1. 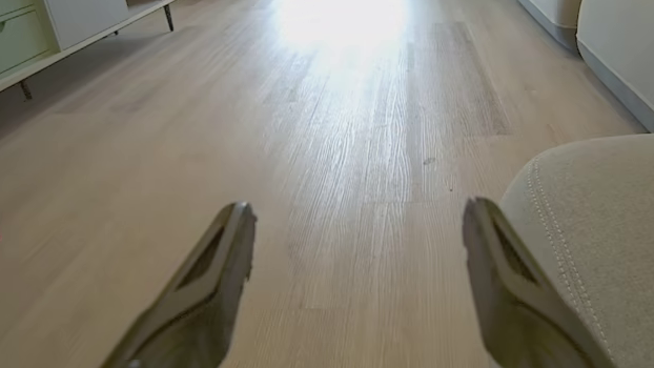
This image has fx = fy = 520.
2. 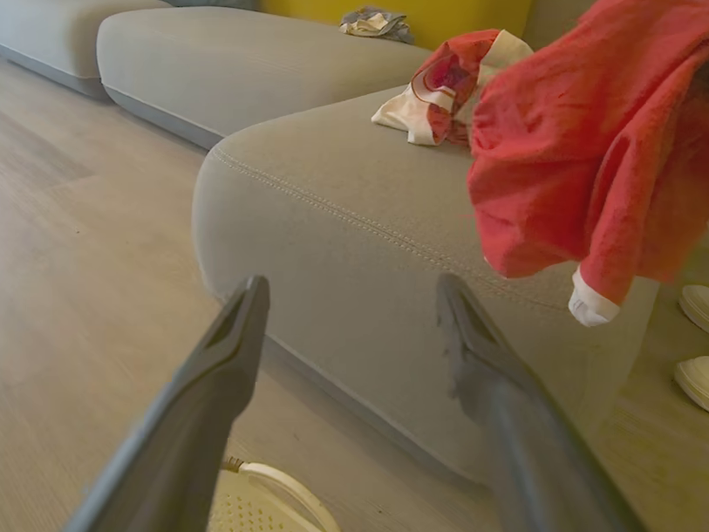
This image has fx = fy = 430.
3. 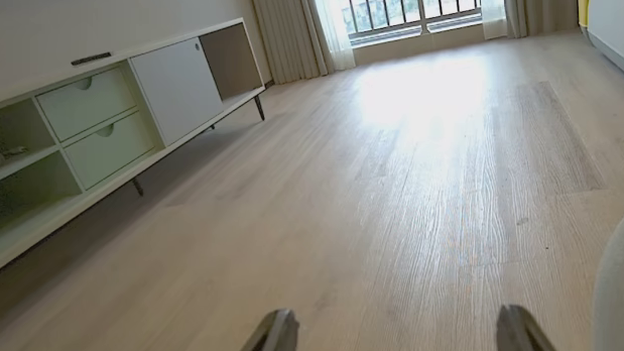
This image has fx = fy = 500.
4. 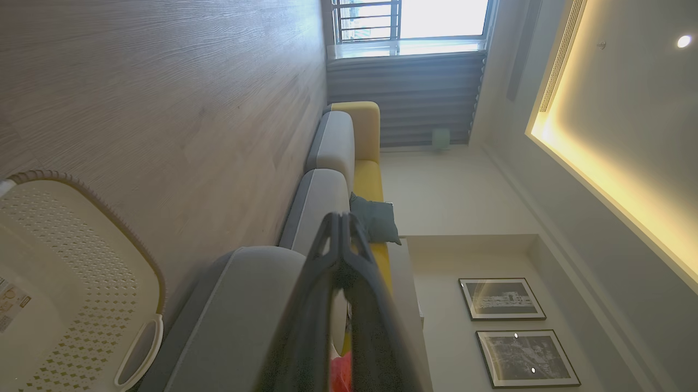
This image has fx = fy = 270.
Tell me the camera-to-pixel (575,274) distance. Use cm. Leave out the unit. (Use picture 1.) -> 35.1
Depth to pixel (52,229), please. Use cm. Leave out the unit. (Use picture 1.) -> 112.4
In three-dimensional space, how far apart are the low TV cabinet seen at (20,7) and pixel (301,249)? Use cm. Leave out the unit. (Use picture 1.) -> 129.6
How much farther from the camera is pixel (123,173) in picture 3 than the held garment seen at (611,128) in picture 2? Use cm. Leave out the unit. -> 156.5
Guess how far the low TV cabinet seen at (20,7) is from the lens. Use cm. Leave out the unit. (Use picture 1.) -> 161.1
